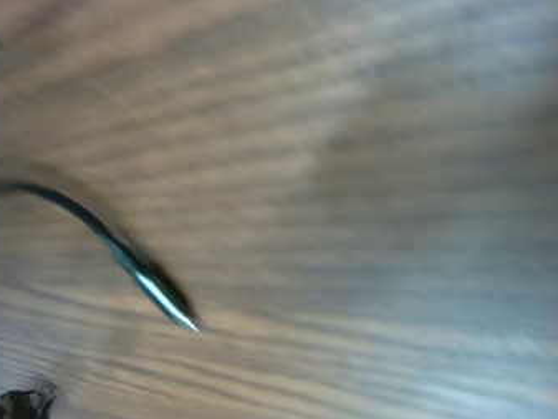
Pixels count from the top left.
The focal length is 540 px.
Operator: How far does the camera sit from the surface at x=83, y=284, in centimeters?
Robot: 24.6 cm.
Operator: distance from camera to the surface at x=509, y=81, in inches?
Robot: 5.4 in.
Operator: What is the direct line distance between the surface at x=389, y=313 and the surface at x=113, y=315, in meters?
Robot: 0.130 m.
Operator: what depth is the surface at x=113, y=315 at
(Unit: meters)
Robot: 0.244 m.
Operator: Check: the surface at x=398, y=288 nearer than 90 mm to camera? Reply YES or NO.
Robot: NO.
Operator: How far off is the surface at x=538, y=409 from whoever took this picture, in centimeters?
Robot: 16.4 cm.
